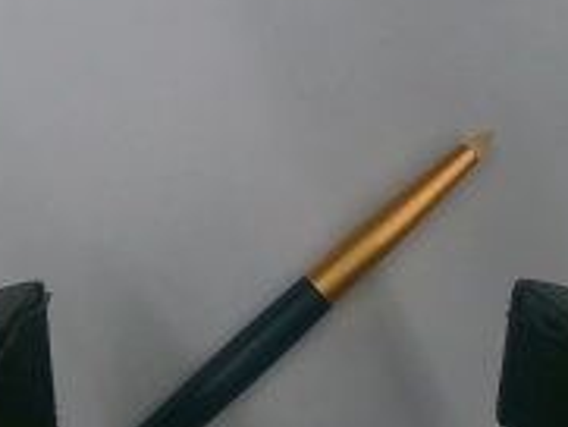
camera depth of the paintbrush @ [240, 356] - 119 mm
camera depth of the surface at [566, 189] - 131 mm
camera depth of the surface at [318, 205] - 126 mm
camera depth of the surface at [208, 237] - 123 mm
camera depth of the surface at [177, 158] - 123 mm
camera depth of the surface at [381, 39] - 128 mm
